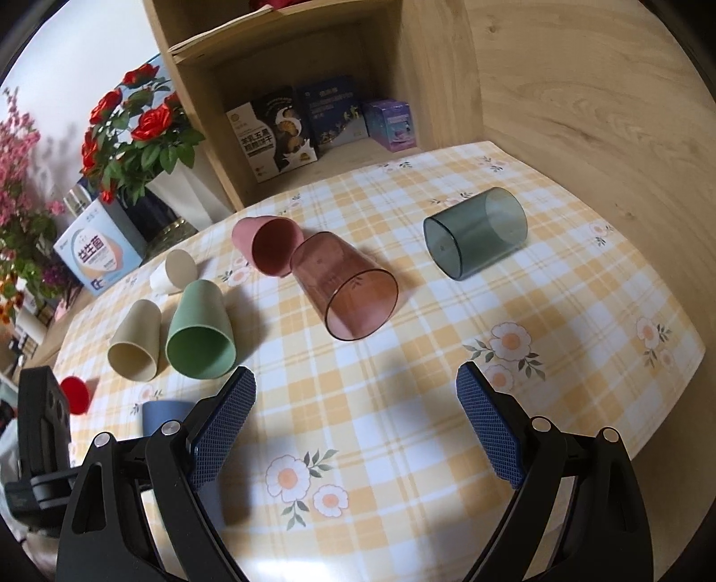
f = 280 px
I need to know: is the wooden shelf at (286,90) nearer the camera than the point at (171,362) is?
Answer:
no
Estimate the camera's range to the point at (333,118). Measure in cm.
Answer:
about 63.9 centimetres
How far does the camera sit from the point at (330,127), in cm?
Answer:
about 65.5 centimetres
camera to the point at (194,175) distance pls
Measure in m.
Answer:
about 0.430 metres
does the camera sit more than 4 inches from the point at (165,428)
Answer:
no
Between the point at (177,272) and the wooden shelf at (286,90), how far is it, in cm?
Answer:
about 49.1 centimetres
